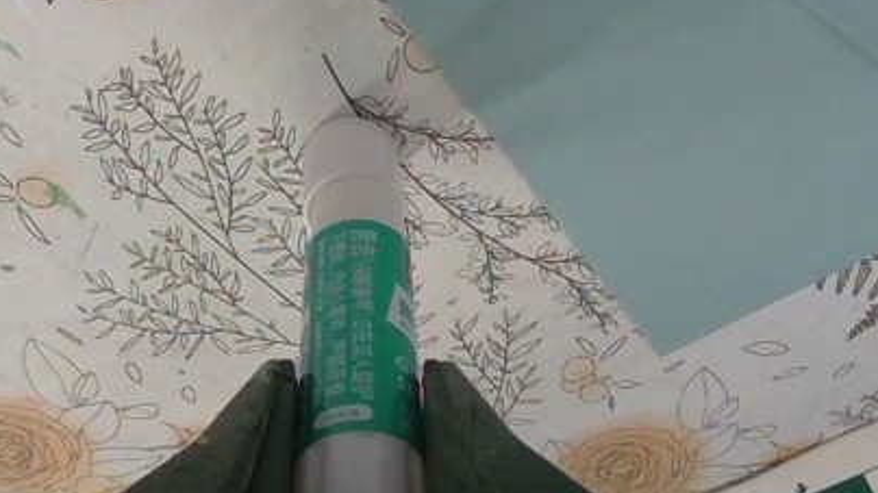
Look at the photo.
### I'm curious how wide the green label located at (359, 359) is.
1.7 cm

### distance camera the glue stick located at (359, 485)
12.5 cm

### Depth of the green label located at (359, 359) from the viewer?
14.4 cm

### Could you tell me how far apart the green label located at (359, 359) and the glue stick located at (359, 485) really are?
2.4 cm

